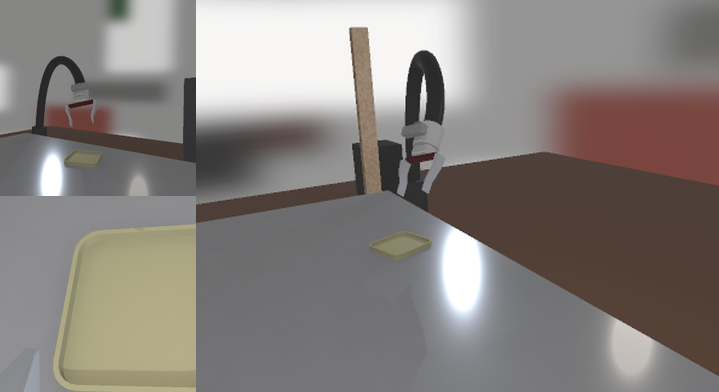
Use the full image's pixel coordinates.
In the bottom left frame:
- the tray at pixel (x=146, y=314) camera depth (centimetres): 25.5
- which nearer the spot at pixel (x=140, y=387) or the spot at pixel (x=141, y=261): spot at pixel (x=140, y=387)
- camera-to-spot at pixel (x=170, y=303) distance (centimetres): 25.3
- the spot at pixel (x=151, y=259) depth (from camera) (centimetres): 27.2
